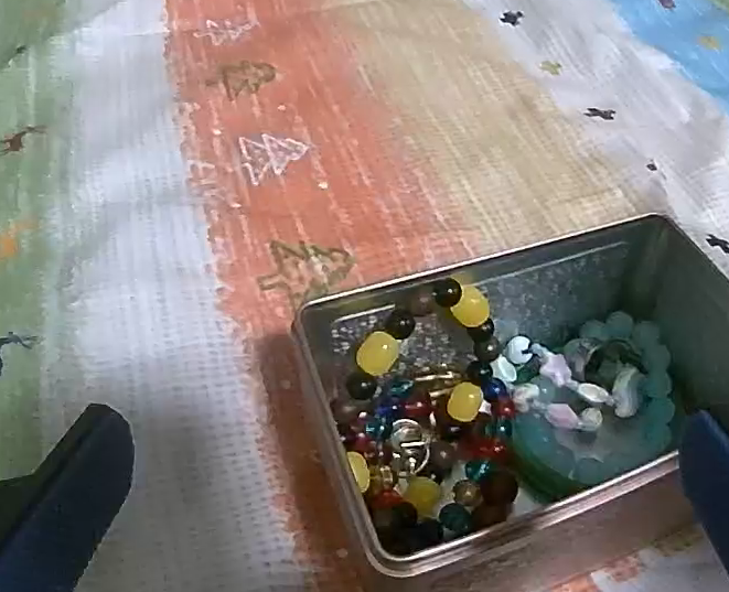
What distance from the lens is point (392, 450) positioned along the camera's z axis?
0.239 m

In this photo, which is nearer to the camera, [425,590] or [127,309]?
[425,590]

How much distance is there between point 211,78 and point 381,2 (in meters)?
0.139

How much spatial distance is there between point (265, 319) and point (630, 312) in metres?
0.151

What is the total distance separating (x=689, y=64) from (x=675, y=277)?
0.249 meters

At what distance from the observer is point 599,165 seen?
337mm

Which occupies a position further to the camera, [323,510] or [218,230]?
[218,230]

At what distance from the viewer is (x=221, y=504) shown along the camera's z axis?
0.757ft

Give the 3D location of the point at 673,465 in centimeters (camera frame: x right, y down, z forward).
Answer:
(8.1, 4.7, 16.4)

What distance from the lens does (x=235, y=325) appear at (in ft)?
0.917

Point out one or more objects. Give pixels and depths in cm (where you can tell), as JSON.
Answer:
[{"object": "teal bead bracelet", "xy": [623, 380]}, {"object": "rectangular metal tin", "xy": [728, 308], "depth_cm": 20.7}, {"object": "striped cloth", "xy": [393, 28], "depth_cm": 42.1}]

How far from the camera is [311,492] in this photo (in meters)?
0.237

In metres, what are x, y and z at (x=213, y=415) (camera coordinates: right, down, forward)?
(-0.058, 0.046, 0.254)

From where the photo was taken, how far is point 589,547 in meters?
0.186

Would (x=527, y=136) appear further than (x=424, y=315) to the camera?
Yes

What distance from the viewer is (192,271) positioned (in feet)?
0.972

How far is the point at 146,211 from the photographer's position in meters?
0.318

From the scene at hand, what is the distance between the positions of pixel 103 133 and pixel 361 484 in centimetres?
25.0
